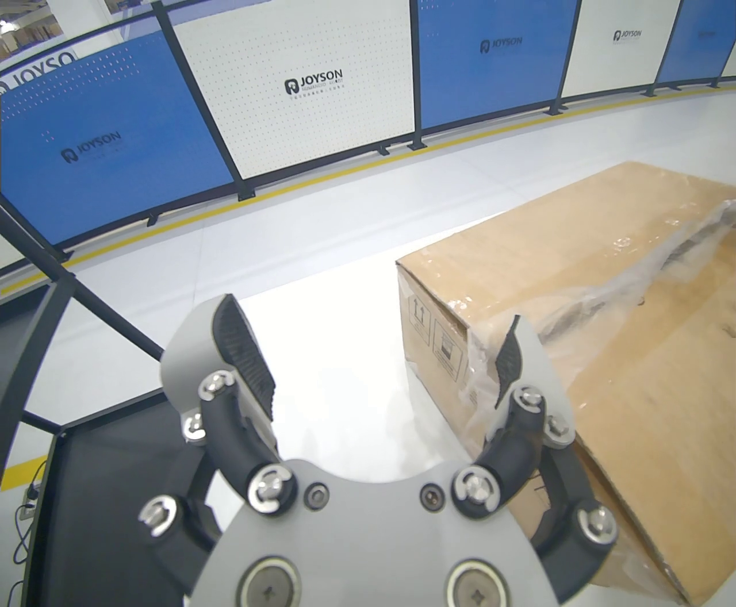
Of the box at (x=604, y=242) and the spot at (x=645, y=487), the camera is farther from the box at (x=604, y=242).
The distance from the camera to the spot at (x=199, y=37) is 56.5 inches.
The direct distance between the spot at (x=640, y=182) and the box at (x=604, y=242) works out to 5.0 inches.
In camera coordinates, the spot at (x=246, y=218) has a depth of 75.6 inches.
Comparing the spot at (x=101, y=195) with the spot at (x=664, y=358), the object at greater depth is the spot at (x=101, y=195).
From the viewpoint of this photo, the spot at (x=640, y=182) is 9.9 inches away.
